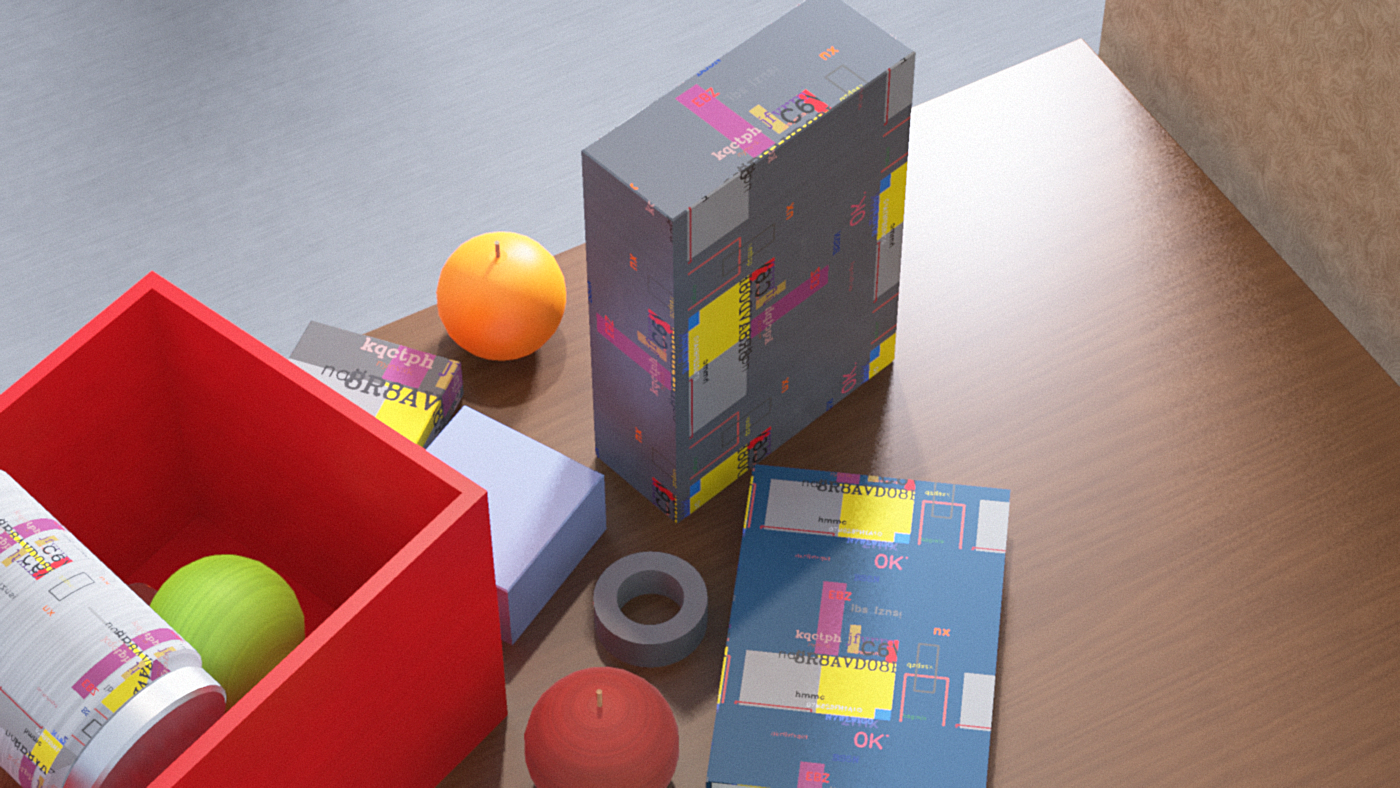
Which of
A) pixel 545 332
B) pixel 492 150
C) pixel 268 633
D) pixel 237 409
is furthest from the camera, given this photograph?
pixel 492 150

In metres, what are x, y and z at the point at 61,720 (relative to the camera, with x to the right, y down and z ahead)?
(-0.250, 0.128, 1.224)

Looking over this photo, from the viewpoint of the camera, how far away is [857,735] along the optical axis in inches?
55.75

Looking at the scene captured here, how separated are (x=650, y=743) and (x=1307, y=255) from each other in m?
0.50

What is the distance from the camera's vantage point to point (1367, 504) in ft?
5.02

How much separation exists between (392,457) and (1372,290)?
21.76 inches

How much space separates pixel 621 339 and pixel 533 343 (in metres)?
0.12

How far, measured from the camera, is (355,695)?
1.32m

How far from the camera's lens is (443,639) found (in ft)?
4.46

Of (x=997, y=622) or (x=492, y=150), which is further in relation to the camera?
(x=492, y=150)

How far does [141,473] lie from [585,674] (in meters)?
0.24

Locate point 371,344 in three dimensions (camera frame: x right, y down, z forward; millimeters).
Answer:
(-164, -25, 1563)

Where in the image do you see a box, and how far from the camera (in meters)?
(746,251), 1.416 meters

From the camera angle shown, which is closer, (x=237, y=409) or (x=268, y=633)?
(x=268, y=633)

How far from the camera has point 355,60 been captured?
2807 mm

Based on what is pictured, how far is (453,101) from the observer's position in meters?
2.77

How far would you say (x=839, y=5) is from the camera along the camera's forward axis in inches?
56.68

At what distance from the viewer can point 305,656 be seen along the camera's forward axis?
126.8cm
